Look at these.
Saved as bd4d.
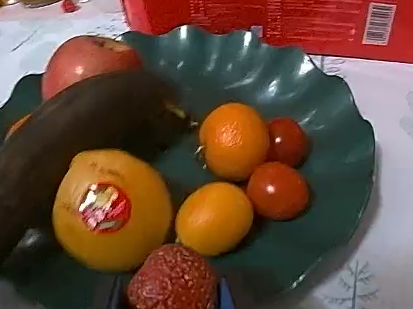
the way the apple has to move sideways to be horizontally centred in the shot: right.
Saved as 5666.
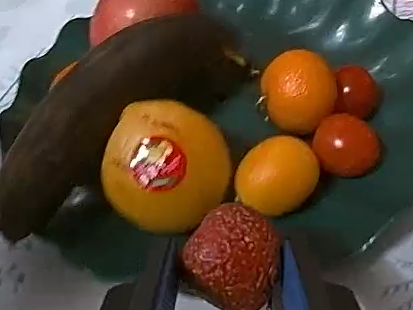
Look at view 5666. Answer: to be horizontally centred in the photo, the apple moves right.
